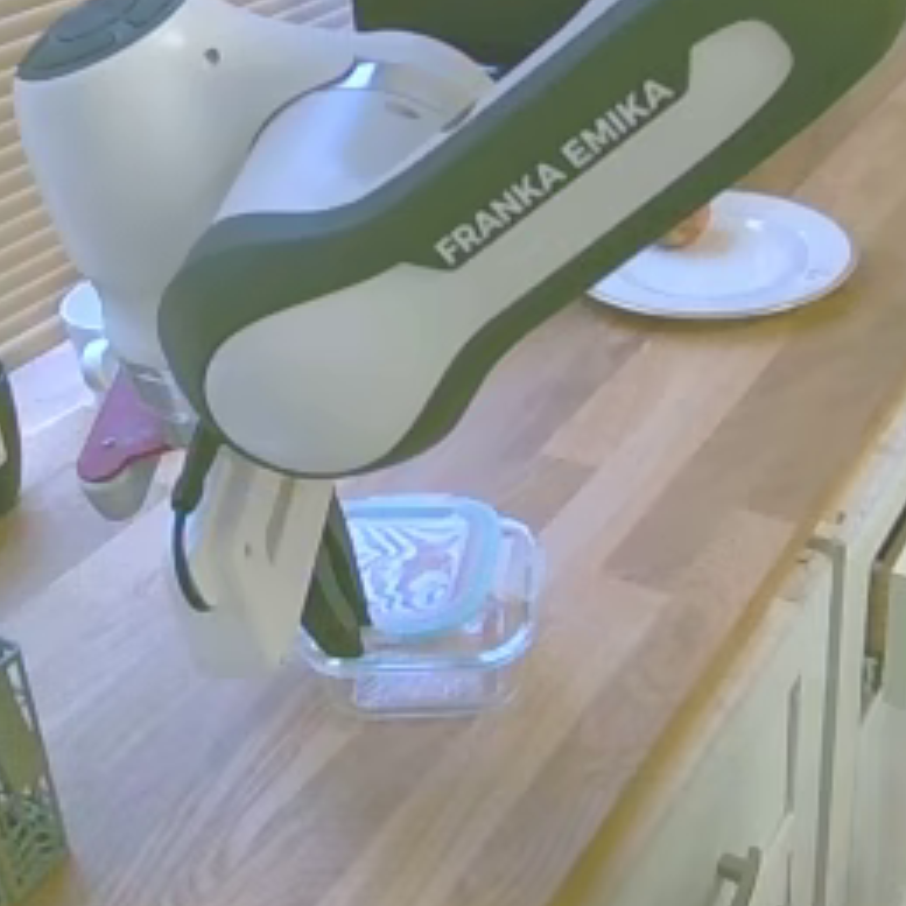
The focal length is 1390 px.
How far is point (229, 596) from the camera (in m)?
0.541
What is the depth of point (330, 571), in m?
0.655
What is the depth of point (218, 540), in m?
0.536
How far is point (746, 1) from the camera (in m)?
0.363
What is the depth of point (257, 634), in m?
0.551
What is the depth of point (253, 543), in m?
0.544
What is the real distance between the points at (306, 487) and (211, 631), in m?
0.082
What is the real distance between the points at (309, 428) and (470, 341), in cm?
5.8
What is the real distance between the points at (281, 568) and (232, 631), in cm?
3.4
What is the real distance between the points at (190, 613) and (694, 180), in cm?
28.7
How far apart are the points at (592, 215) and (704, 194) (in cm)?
3.2
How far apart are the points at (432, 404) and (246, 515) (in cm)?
14.8
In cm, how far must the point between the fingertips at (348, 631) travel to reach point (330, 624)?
2.4
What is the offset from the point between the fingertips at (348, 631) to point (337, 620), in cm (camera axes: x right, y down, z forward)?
-0.2, -1.1, -2.5
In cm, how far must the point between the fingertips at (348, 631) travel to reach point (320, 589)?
5.7
